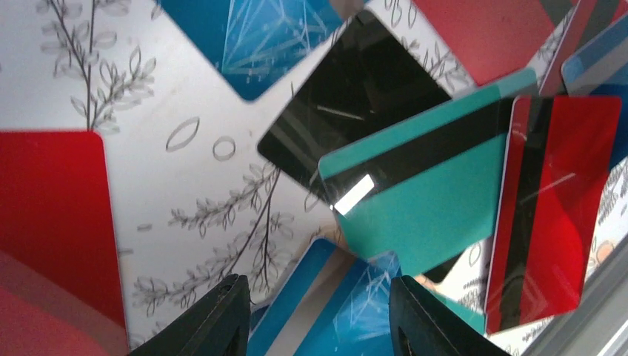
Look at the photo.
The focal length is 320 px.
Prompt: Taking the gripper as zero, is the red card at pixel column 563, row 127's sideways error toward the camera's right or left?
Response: right

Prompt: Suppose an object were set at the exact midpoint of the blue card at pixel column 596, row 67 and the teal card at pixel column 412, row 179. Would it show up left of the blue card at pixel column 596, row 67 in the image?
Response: yes

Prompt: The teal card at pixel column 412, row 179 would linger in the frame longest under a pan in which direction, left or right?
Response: right

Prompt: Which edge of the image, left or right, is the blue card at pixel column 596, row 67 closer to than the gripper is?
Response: right

